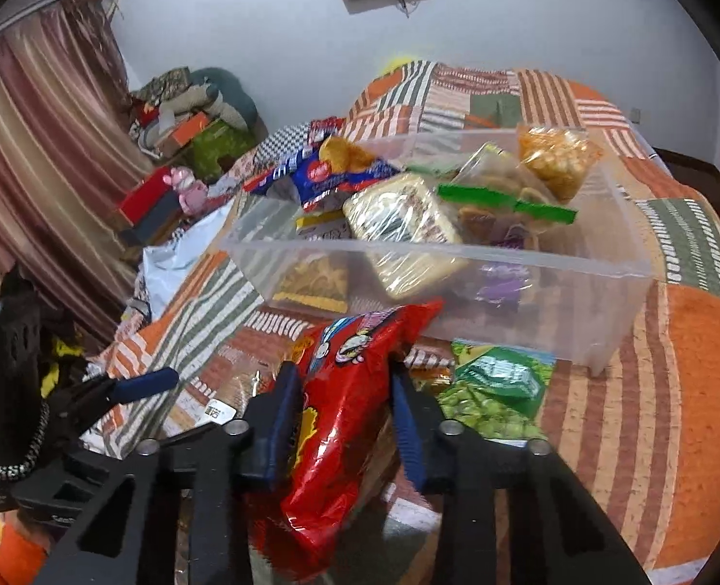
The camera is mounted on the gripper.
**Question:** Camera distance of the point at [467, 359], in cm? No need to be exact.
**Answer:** 14 cm

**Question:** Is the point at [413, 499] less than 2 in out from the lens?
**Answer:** no

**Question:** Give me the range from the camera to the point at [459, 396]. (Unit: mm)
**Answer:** 115 mm

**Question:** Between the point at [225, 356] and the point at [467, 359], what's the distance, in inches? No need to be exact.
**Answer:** 7 in

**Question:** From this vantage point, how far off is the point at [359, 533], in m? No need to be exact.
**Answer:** 0.10 m

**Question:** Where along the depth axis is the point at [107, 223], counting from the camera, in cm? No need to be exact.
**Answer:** 118 cm

